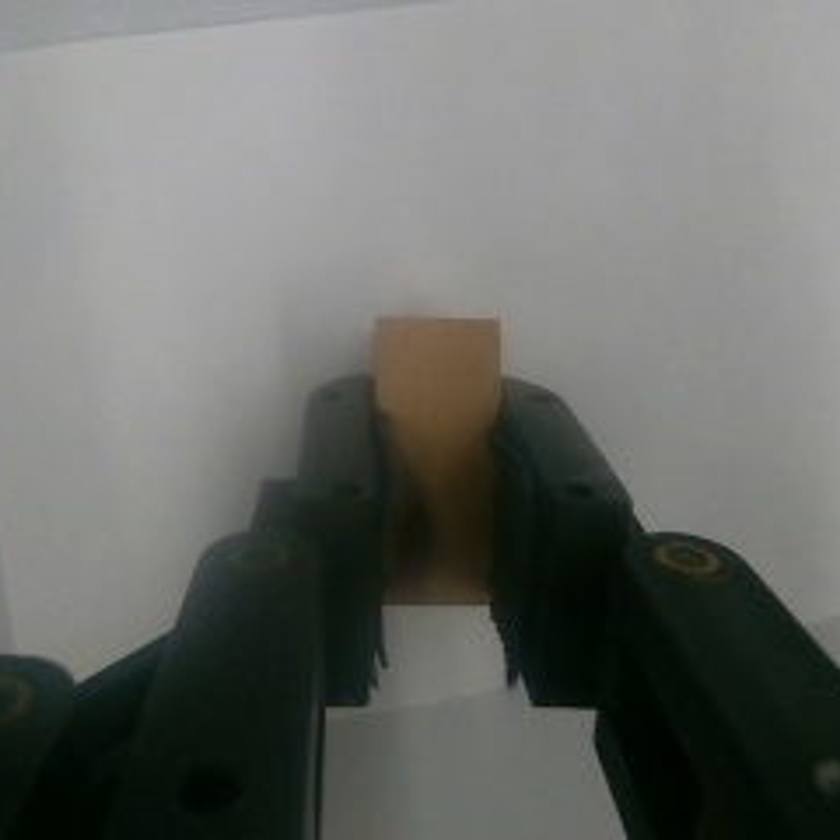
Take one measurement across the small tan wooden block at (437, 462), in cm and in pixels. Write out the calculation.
Physical span ≈ 3.4 cm
Endpoints: (437, 320), (437, 603)
Span in pixels = 603 − 320 = 283 px
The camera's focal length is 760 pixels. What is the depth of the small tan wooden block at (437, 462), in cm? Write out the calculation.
Distance from the camera = focal length × physical span / span in pixels = 760 × 3.4 / 283 = 9.1 cm
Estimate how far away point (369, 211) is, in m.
0.11
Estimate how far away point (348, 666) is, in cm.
8.0
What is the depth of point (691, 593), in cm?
6.7
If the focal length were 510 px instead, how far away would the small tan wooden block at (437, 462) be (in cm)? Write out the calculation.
Distance from the camera = focal length × physical span / span in pixels = 510 × 3.4 / 283 = 6.1 cm
